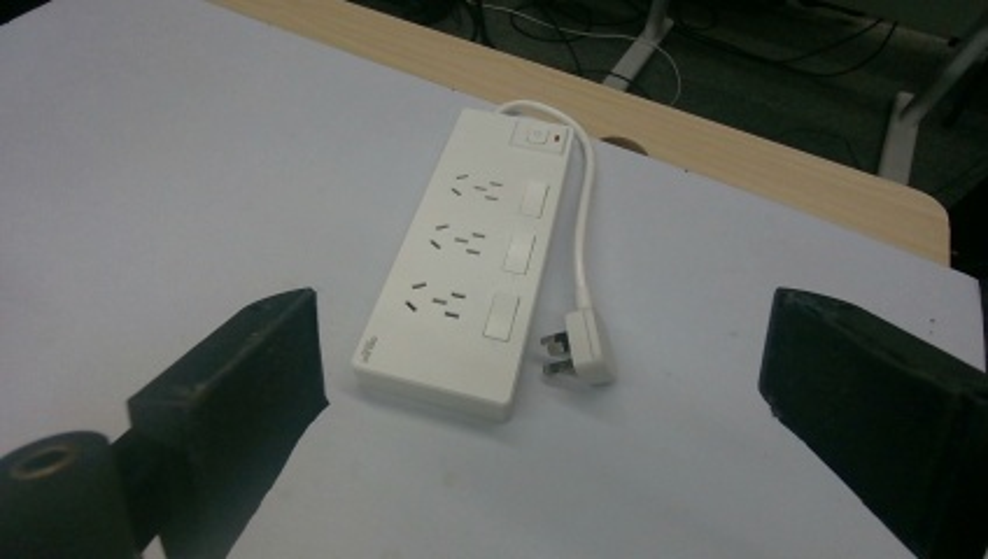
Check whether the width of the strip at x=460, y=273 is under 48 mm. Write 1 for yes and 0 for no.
0
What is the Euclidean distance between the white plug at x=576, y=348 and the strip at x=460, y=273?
Around 80 mm, point to point.
